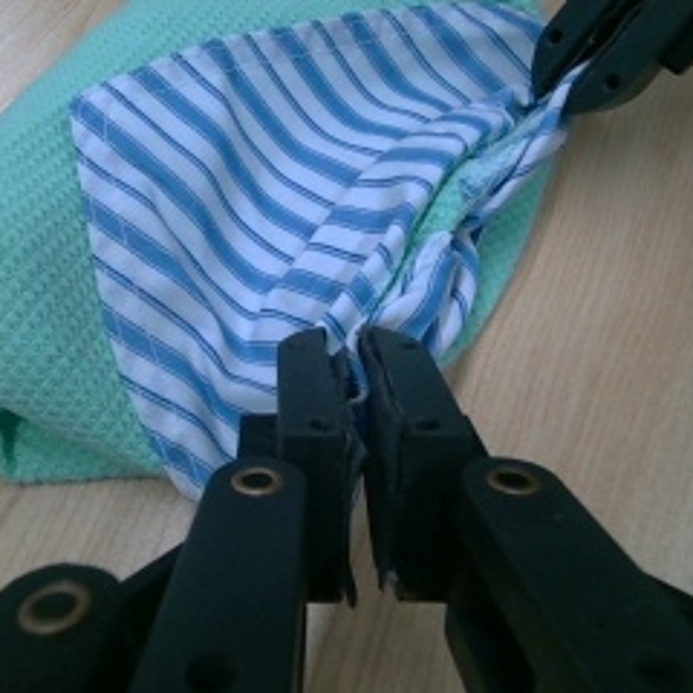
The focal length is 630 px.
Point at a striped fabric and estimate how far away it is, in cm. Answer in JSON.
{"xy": [281, 148], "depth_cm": 14.7}
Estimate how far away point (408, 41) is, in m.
0.156
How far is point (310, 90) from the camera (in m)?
0.153
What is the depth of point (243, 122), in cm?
14.0
